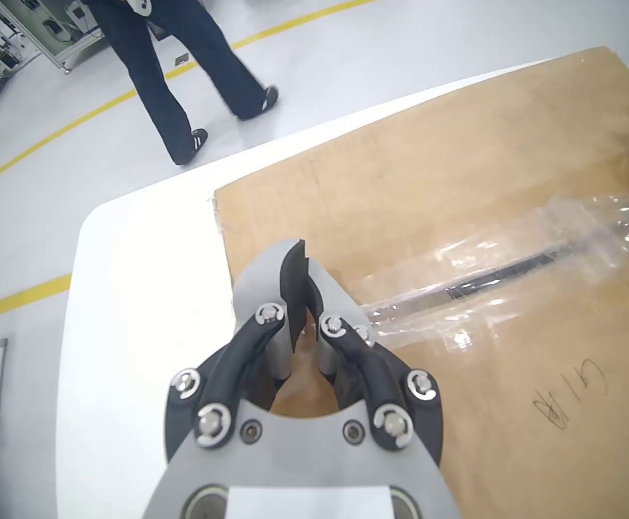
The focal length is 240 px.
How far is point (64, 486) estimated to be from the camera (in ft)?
0.89

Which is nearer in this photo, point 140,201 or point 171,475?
point 171,475

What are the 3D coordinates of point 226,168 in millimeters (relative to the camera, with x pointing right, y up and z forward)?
(-148, 152, 396)

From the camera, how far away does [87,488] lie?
26.5 cm

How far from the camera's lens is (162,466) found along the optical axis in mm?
261

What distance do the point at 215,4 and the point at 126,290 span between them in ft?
9.50

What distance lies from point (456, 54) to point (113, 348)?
1858 millimetres

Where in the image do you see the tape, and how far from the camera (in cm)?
[494,264], 12.4 cm

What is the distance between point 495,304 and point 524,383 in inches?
1.47

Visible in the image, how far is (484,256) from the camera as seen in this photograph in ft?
0.41

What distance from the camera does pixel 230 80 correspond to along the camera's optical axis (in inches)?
43.57

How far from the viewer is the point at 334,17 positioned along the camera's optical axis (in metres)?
1.54

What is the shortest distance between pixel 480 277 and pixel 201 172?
0.43 meters

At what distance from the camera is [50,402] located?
94.4 cm

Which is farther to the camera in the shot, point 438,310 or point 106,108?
point 106,108

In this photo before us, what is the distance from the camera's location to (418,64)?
49.49 inches

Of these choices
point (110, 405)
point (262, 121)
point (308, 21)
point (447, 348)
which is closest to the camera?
point (447, 348)

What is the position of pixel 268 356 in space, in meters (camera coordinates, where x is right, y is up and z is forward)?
(-0.016, -0.034, 0.085)
